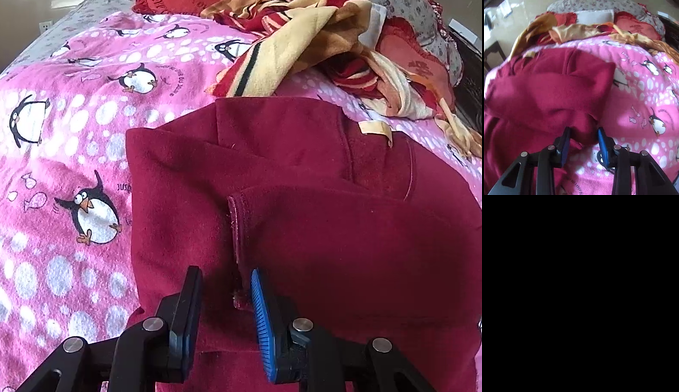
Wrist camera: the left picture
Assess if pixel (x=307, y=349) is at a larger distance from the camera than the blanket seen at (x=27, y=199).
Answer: No
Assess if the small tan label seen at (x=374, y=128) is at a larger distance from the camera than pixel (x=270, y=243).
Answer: Yes
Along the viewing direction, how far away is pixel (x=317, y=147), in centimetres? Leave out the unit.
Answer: 20.4
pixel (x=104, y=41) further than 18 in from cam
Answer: No
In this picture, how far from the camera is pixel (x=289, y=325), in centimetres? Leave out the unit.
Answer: 7.8
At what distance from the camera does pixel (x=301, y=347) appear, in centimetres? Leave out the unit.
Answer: 7.1
